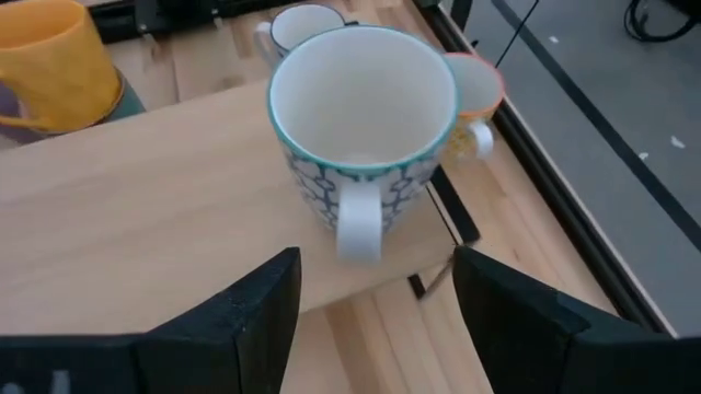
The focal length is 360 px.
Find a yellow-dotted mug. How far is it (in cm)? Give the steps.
Location: (478, 77)
Opposite edges: (474, 55), (475, 154)
Size in pixels = √((475 - 474)² + (154 - 55)²) = 99 px
Physical size ≈ 10.8 cm
Depth = focal length × physical size / size in pixels = 360 × 10.8 / 99 = 39.3 cm
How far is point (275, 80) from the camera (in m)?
0.16
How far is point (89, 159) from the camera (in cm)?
27.7
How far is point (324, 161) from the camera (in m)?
0.14
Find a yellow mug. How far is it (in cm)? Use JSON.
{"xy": [59, 76], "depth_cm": 29.4}
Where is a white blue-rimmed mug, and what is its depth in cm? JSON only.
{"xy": [305, 20], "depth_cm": 41.8}
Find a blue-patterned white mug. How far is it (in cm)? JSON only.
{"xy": [364, 92], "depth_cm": 18.6}
